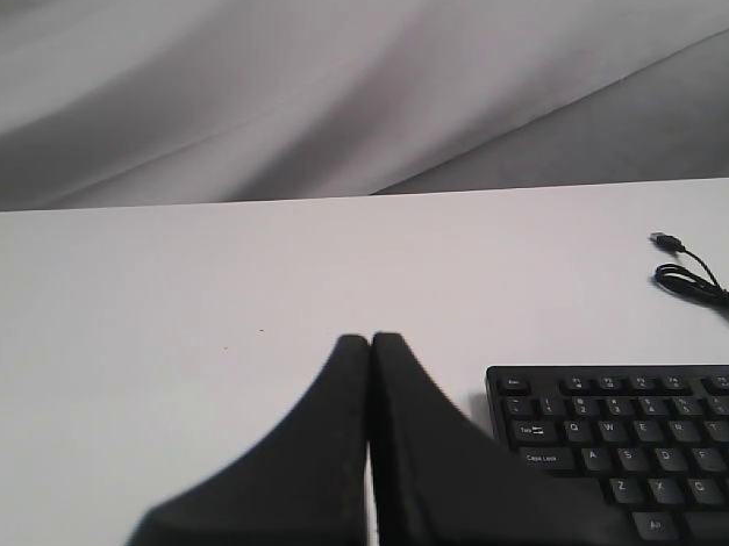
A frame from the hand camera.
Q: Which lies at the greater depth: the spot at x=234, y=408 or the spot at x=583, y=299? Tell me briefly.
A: The spot at x=583, y=299, I'd say.
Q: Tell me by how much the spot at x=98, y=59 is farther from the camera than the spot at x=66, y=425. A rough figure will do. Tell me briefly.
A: 0.26 meters.
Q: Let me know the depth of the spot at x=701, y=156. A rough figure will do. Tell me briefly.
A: Close to 0.81 meters.
